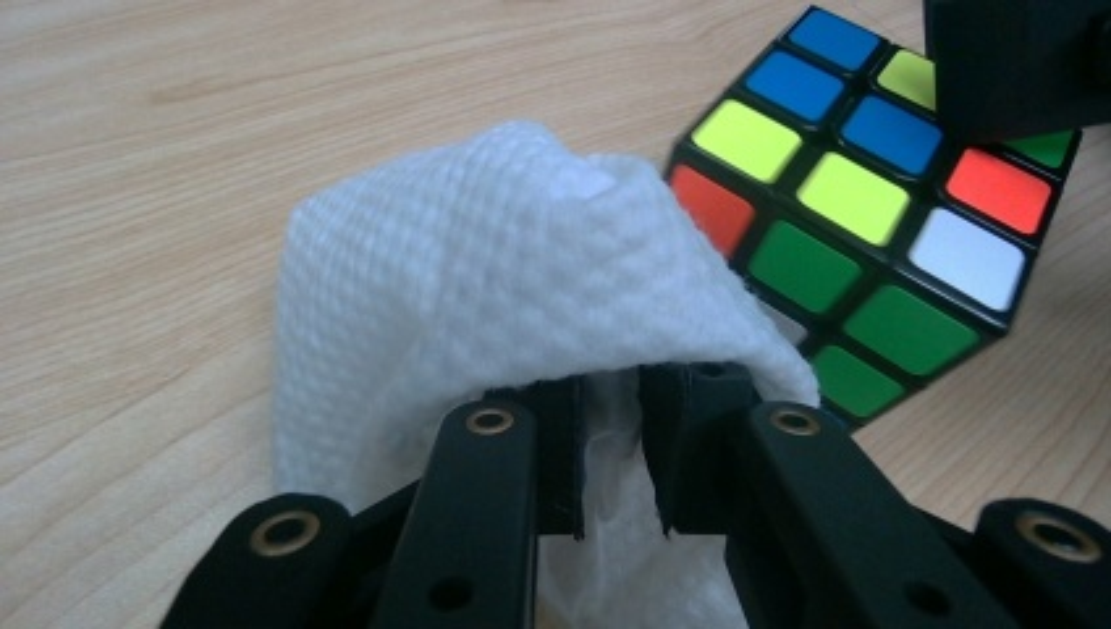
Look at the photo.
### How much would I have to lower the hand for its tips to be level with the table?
1.9 centimetres

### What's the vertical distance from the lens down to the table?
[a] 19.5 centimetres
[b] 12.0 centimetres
b

